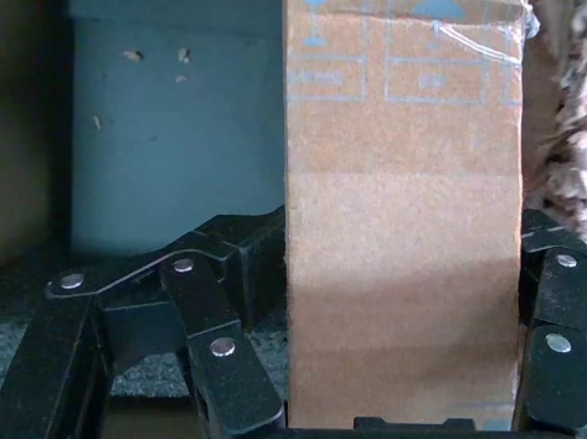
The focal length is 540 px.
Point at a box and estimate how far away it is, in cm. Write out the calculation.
Location: (403, 117)
Edges: (287, 148), (518, 148)
Span in pixels = 518 - 287 = 231 px
Real span ≈ 5.0 cm
Depth = focal length * real span / span in pixels = 540 * 5.0 / 231 = 11.7 cm
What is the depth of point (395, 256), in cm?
11.8
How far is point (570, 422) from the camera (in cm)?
7.5
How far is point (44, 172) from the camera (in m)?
0.38
